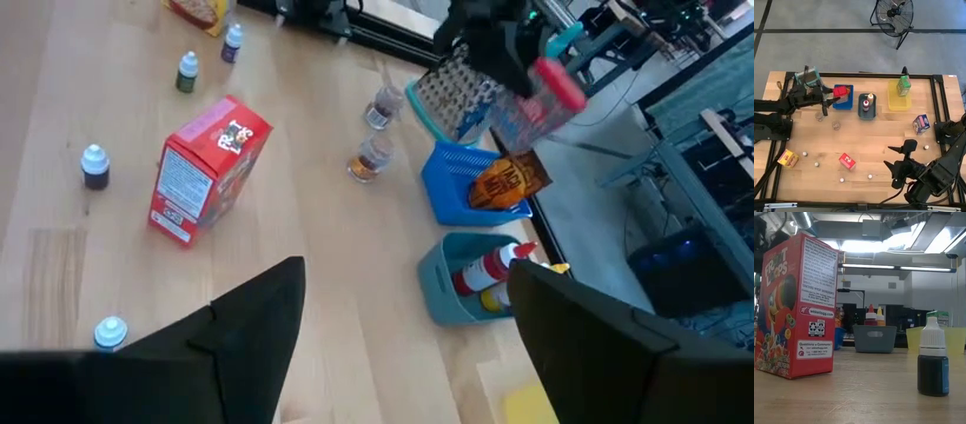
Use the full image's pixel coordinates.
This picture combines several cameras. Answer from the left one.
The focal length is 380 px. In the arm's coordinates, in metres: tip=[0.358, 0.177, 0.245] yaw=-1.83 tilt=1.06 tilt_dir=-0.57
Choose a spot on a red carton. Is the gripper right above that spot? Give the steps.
Red carton: pixel (209, 168)
Spot straight below the gripper: (230, 404)
Offset right in the picture ~ -0.065 m
Offset up in the picture ~ 0.123 m
Picture right, in the arm's axes = (cos(yaw), sin(yaw)) = (cos(-1.83), sin(-1.83)) = (-0.256, -0.967)
Picture up, in the arm's axes = (-sin(yaw), cos(yaw)) = (0.967, -0.256)
Move = offset right * picture right + offset up * picture up = -0.065 * (-0.256, -0.967) + 0.123 * (0.967, -0.256) = (0.136, 0.031) m
New position = tip + move = (0.358, 0.177) + (0.136, 0.031) = (0.494, 0.208) m
Length of the move = sqrt(0.136**2 + 0.031**2) = 0.139 m
Lined up (within 0.02 m)? 0.139 >= 0.02, so no
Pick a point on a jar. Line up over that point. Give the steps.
Jar: pixel (552, 86)
Spot straight below the gripper: (230, 404)
Offset right in the picture ~ 0.212 m
Offset up in the picture ~ 0.274 m
Picture right, in the arm's axes = (cos(yaw), sin(yaw)) = (cos(-1.83), sin(-1.83)) = (-0.256, -0.967)
Picture up, in the arm's axes = (-sin(yaw), cos(yaw)) = (0.967, -0.256)
Move = offset right * picture right + offset up * picture up = 0.212 * (-0.256, -0.967) + 0.274 * (0.967, -0.256) = (0.211, -0.275) m
New position = tip + move = (0.358, 0.177) + (0.211, -0.275) = (0.569, -0.098) m
Length of the move = sqrt(0.211**2 + (-0.275)**2) = 0.347 m
Already lined up (within 0.02 m)? 0.347 >= 0.02, so no
